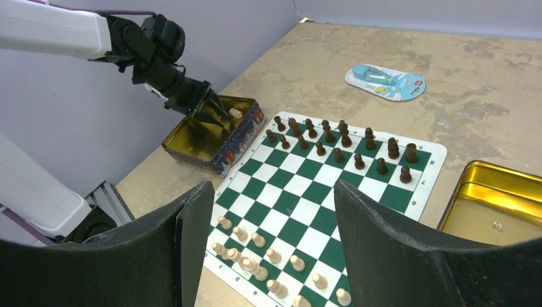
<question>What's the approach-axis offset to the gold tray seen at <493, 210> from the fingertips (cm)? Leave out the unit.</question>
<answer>7.9</answer>
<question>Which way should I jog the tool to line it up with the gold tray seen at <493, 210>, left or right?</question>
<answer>right</answer>
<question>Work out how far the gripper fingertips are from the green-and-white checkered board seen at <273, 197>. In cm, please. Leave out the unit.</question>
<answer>32.5</answer>
